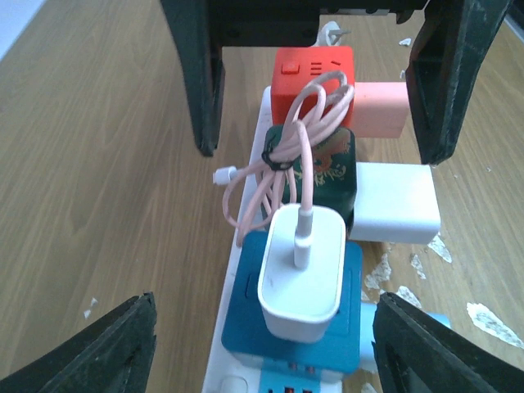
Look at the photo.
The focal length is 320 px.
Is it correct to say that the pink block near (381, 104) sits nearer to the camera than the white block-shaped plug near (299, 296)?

No.

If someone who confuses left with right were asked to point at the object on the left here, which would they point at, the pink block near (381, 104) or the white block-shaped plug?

The pink block.

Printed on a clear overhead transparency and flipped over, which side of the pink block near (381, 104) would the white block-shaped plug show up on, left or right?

Right.

